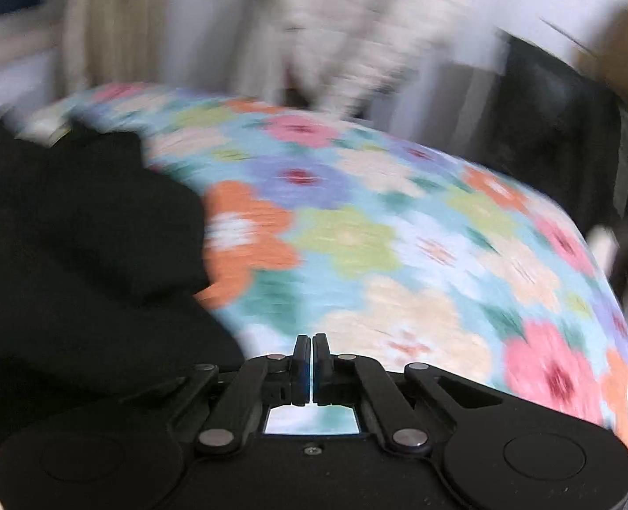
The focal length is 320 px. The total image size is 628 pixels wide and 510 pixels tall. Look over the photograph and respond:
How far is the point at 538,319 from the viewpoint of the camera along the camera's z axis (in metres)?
0.331

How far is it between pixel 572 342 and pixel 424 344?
23.9cm

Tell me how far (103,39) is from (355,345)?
1.238 m

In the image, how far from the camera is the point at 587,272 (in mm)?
459

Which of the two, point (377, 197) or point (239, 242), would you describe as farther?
point (377, 197)

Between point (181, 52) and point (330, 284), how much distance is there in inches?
56.98

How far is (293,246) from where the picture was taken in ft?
1.115

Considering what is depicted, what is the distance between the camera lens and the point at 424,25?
2.173 ft

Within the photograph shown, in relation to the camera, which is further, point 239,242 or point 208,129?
point 208,129

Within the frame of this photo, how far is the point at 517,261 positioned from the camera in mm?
414

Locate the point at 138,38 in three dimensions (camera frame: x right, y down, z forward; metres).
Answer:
(-0.661, -0.838, 0.909)

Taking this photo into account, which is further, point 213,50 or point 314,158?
point 213,50

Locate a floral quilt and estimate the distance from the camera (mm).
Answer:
(405,250), 371 mm

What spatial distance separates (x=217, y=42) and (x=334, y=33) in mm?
700

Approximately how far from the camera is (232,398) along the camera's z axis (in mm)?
71

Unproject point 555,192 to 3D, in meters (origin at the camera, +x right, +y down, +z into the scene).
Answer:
(0.793, -0.215, 0.847)

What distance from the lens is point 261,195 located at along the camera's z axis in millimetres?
401

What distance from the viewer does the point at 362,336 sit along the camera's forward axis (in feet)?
0.889
